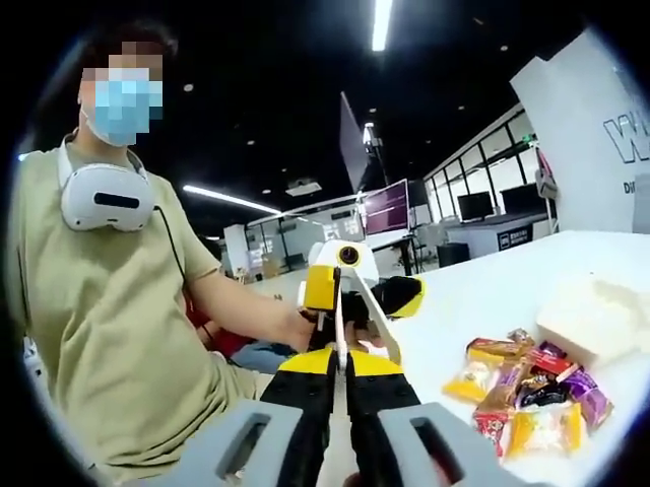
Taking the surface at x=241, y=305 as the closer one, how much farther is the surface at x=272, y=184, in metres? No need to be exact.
That's about 3.97 meters.

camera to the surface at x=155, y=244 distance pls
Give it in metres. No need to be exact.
About 0.22 meters from the camera.

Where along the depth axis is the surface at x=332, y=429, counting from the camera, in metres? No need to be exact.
I'd say 0.16 meters.

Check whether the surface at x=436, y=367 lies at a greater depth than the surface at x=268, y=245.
no

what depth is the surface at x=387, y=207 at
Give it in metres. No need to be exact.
It's 1.00 meters away.

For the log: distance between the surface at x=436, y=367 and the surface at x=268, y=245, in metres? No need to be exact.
It comes to 5.08 meters.

